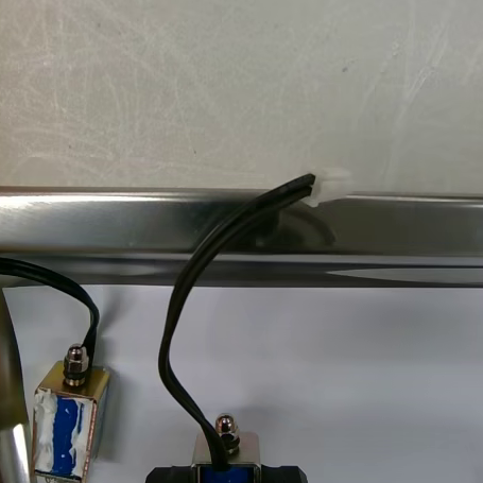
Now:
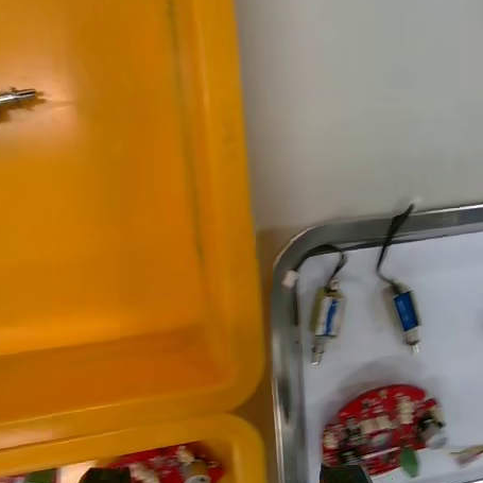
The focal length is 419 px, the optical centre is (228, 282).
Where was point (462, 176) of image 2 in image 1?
[440, 143]
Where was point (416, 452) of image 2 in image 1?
out of view
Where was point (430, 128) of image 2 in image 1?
[359, 3]
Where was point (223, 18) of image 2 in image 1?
out of view
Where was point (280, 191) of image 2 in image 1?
out of view
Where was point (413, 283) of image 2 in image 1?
[299, 384]
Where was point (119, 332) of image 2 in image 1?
out of view
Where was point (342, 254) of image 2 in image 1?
[116, 290]
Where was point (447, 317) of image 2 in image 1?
[381, 470]
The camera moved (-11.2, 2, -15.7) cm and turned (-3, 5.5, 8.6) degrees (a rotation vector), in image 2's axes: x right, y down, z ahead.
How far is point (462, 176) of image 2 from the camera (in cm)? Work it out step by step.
In image 1: (440, 143)
Lens distortion: small
With the camera's turn undone = (440, 143) rotated by (3, -5.5, -8.6) degrees = (372, 98)
Disparity in x = 372 - 462 = -90 px
Pixels from centre = 372 - 228 = 144 px
Depth = (focal length * move right - pixels from centre * move ahead) / disparity = (419 * (-11.2) - 144 * (-15.7)) / (-90) = (-4692.8 - (-2260.8)) / (-90) = -2432 / (-90) = 27.0 cm
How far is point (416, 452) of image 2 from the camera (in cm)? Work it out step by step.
In image 1: out of view, so can't triangulate
Estimated depth ≈ 32.4 cm
